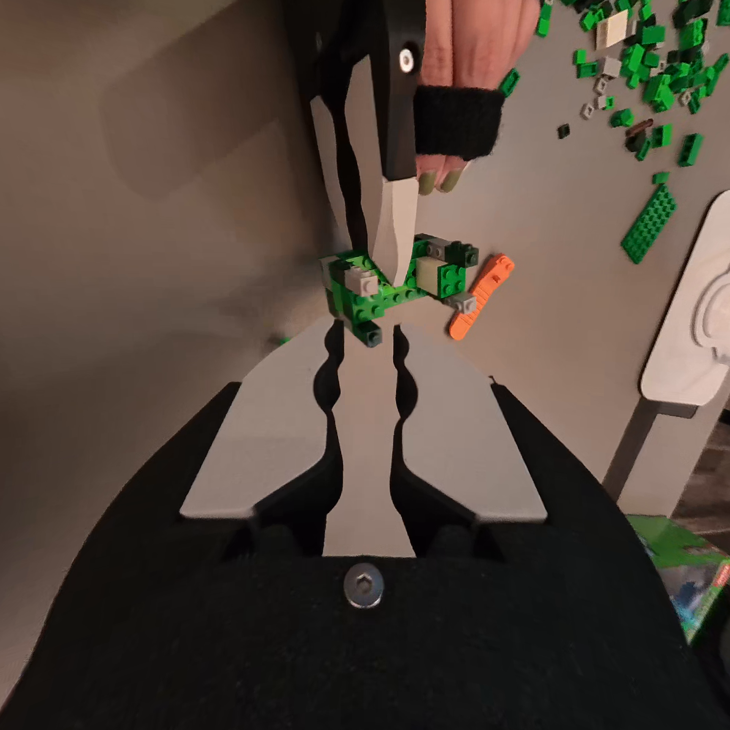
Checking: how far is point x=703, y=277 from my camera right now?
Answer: 35.5 cm
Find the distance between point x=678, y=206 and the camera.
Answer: 31.5 cm
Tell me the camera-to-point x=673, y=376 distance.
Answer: 39.1 cm
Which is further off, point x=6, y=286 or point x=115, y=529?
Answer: Point x=6, y=286
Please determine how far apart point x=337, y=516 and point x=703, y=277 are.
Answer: 44.5 cm
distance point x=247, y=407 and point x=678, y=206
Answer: 43.2 cm
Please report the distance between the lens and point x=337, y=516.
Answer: 28.4 cm
